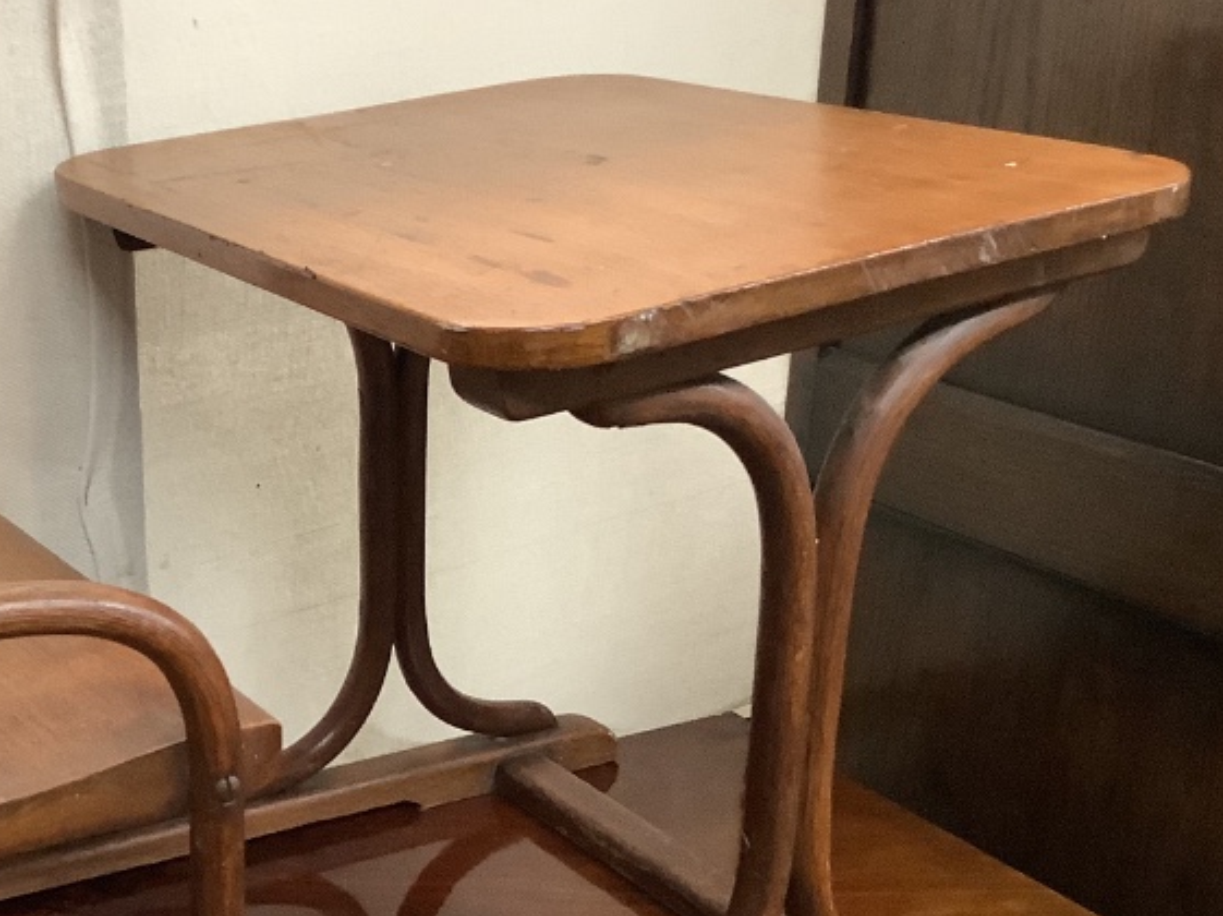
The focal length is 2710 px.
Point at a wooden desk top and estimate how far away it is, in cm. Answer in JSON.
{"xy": [609, 212], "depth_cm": 108.6}
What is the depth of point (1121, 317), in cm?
134.6
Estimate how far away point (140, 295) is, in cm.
138.7
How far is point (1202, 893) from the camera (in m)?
1.371
